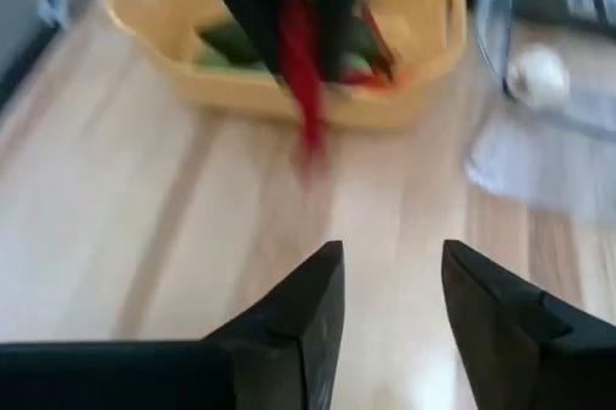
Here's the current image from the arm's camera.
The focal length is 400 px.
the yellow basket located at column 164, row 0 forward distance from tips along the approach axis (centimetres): 20.8
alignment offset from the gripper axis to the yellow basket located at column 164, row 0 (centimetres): 14.4 to the left; 8.4 up
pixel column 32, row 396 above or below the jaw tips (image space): below
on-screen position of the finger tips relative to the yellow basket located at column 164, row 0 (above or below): below
